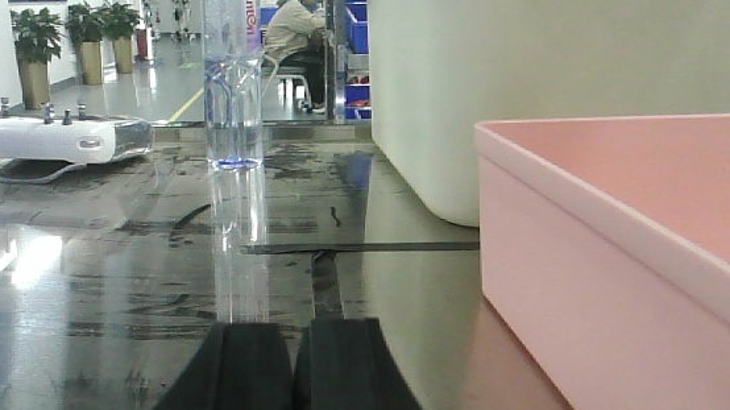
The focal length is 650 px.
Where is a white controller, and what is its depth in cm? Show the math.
Position in the image: (59, 140)
Opposite edges: (56, 160), (58, 118)
Apparent span = sqrt((58 - 56)**2 + (160 - 118)**2) = 42 px
Physical span ~ 4.1 cm
Depth = focal length * physical span / apparent span = 650 * 4.1 / 42 = 63.5 cm
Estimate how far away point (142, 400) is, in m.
0.28
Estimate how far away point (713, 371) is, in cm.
18.4
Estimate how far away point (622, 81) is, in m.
0.44
